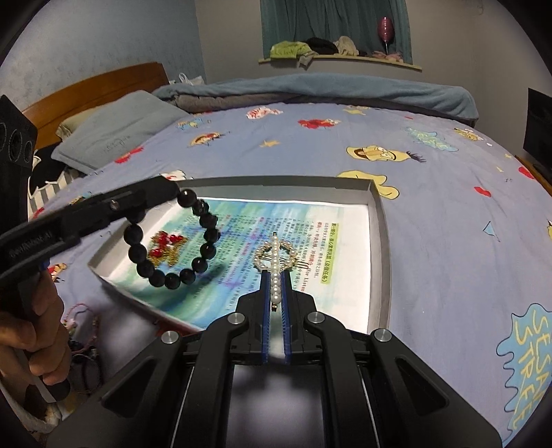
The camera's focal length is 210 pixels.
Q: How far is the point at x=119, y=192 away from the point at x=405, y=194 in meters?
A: 0.303 meters
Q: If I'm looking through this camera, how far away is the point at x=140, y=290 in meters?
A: 0.185 meters
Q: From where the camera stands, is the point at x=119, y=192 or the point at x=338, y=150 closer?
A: the point at x=119, y=192
